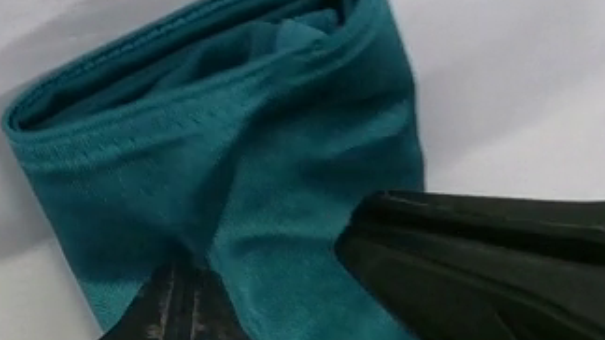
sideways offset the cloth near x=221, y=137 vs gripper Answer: right by 0.7cm
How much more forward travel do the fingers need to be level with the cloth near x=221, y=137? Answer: 2.1cm
